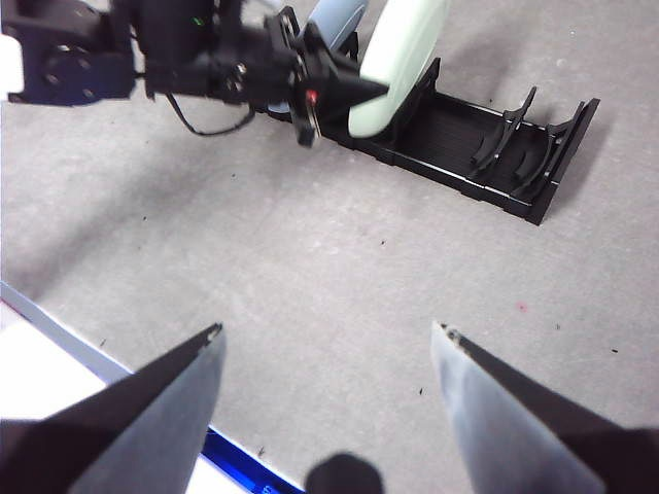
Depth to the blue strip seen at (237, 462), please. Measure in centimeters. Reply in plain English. The estimated depth of the blue strip seen at (237, 462) from the camera is 44.7 cm.
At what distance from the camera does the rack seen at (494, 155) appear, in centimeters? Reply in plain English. The z-distance from the camera to the rack seen at (494, 155) is 50.9 cm.
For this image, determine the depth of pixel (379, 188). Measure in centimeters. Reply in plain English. In this image, the depth of pixel (379, 188) is roughly 55.7 cm.
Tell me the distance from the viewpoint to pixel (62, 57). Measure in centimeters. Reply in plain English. From the lens, pixel (62, 57) is about 33.3 cm away.
